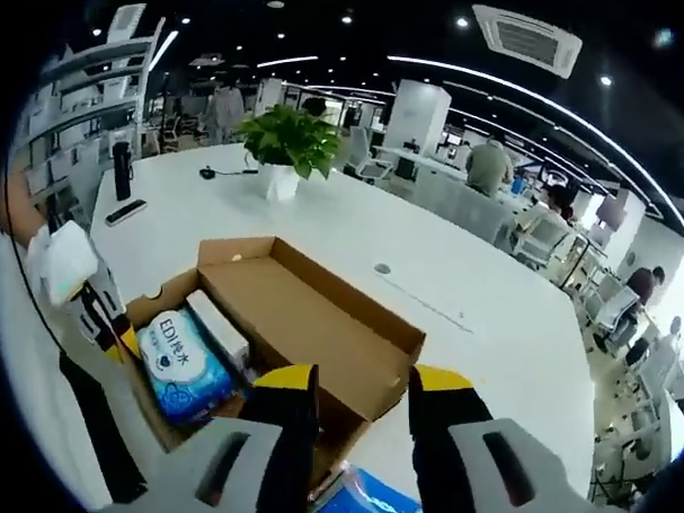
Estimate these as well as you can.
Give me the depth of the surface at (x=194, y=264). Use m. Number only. 0.425
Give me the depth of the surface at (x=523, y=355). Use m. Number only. 0.380
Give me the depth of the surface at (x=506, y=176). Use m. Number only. 2.092
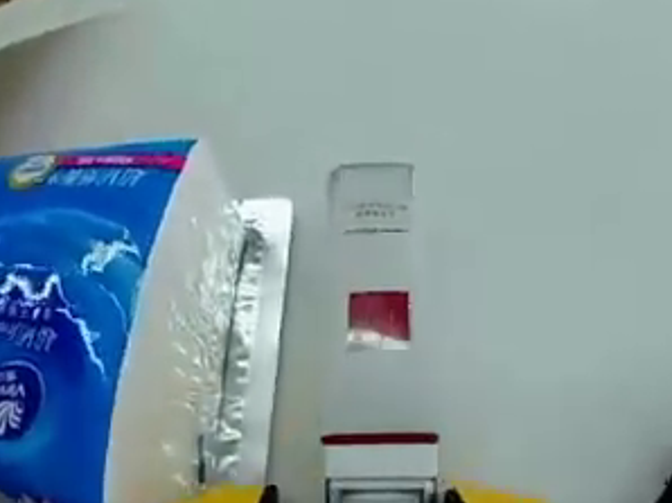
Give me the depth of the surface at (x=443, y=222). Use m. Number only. 0.164
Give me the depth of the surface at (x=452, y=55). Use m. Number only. 0.209
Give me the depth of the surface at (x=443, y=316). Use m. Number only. 0.147
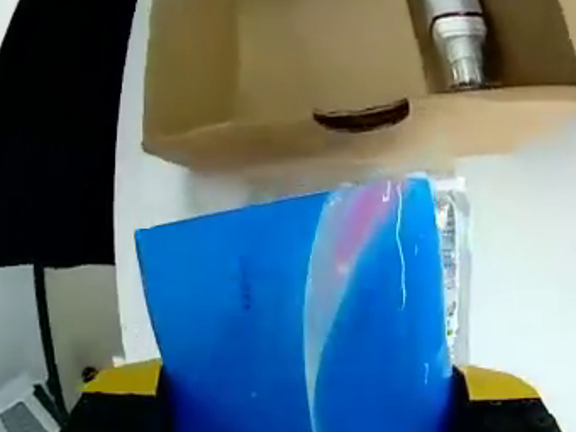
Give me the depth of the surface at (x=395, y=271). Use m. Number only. 0.084
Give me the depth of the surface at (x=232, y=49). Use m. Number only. 0.200
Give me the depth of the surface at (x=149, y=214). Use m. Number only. 0.226
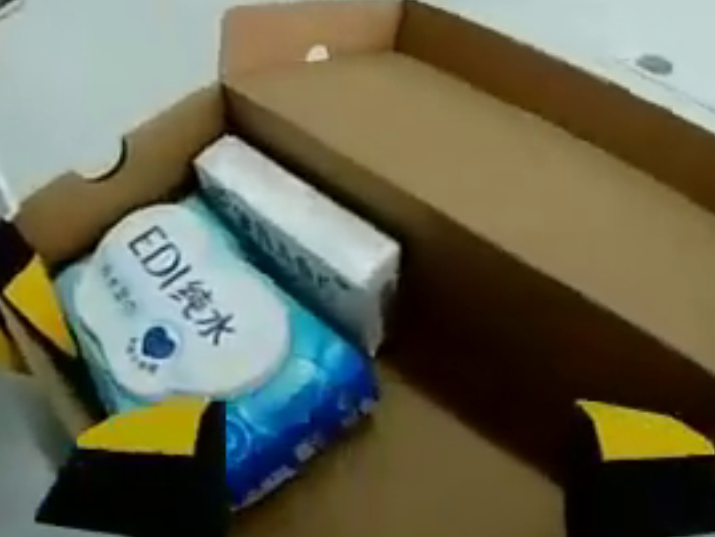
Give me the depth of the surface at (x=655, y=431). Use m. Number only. 0.091
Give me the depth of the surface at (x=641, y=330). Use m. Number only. 0.178
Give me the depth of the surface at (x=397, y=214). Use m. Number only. 0.232
